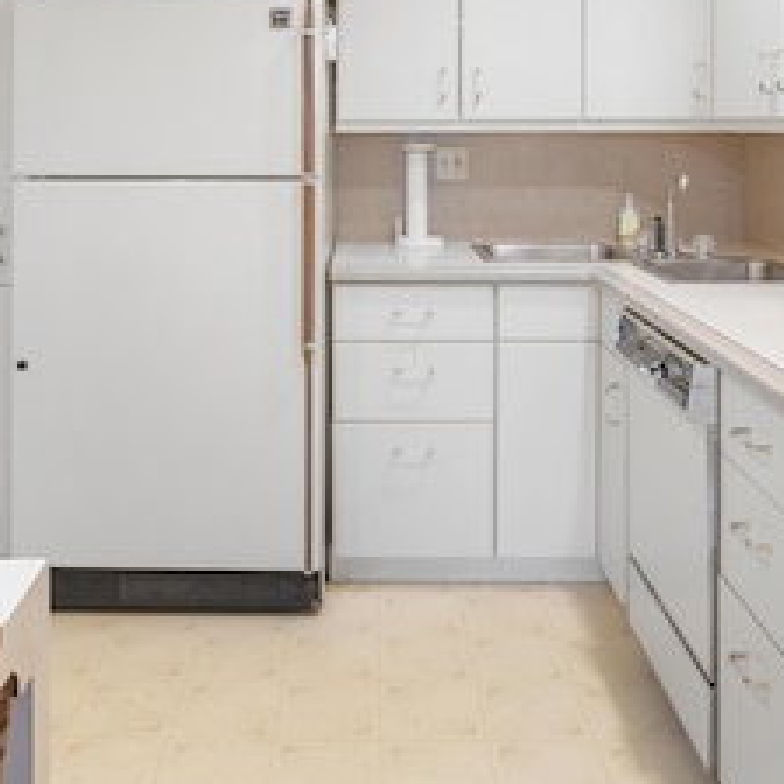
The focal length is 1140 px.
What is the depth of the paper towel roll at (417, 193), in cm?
362.9
